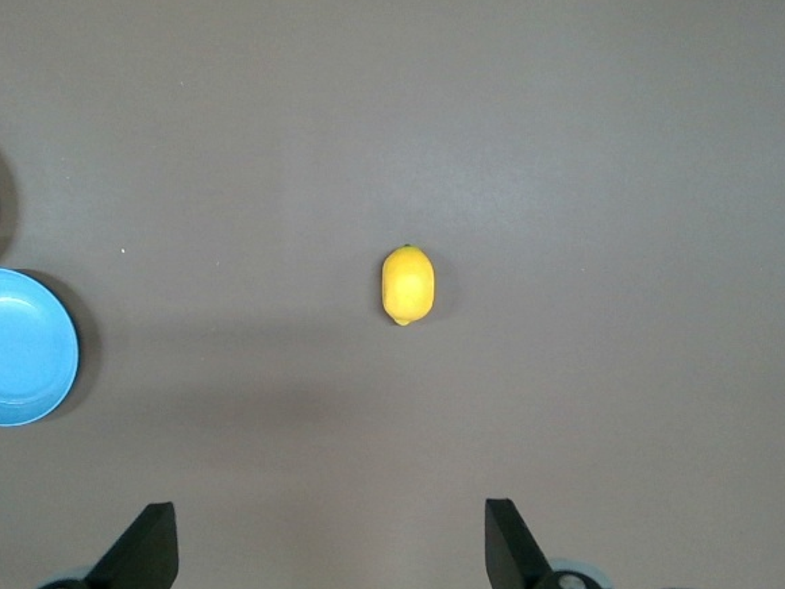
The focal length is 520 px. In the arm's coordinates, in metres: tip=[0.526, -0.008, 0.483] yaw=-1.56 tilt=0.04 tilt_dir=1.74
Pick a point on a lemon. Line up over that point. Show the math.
Lemon: pixel (408, 270)
Going straight down, the gripper lands at: (368, 320)
Offset right in the image ~ 0.047 m
Offset up in the image ~ 0.061 m
Image right, in the arm's axes = (cos(yaw), sin(yaw)) = (cos(-1.56), sin(-1.56)) = (0.011, -1.000)
Image up, in the arm's axes = (-sin(yaw), cos(yaw)) = (1.000, 0.011)
Move = offset right * image right + offset up * image up = 0.047 * (0.011, -1.000) + 0.061 * (1.000, 0.011) = (0.062, -0.046) m
Target = tip + move = (0.526, -0.008) + (0.062, -0.046) = (0.588, -0.054) m
Length of the move = sqrt(0.062**2 + (-0.046)**2) = 0.077 m
Already lined up (within 0.02 m)? 0.077 >= 0.02, so no
